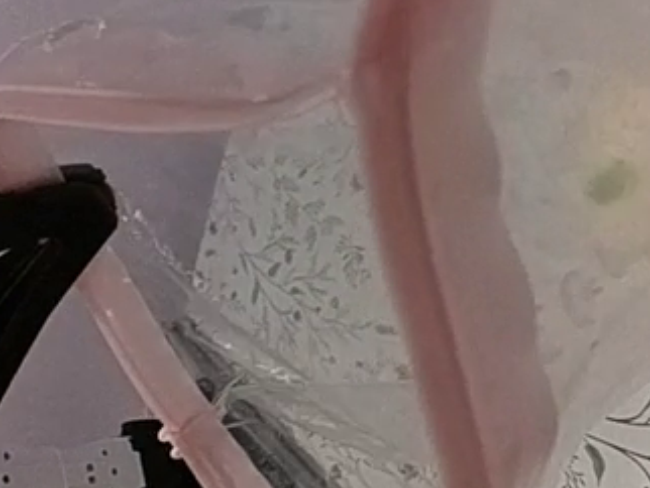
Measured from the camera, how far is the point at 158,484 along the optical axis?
602 millimetres

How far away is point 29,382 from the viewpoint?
0.79 meters

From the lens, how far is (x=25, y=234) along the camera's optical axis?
0.15m

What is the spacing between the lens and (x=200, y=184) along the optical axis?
2.632ft

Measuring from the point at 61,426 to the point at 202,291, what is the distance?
28.9 cm

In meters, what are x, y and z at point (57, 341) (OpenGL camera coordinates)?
(-0.330, -0.122, -0.802)

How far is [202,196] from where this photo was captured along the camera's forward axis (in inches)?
31.87

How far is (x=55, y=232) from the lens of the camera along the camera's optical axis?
15.6 cm

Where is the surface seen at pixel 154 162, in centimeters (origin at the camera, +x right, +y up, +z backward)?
(-19.5, 8.9, -76.5)

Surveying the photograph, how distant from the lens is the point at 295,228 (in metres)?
0.64

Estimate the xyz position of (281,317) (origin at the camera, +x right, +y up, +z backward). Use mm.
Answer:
(-41, -69, -646)

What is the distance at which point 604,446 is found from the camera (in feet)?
1.26

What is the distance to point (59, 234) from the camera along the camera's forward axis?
157 millimetres
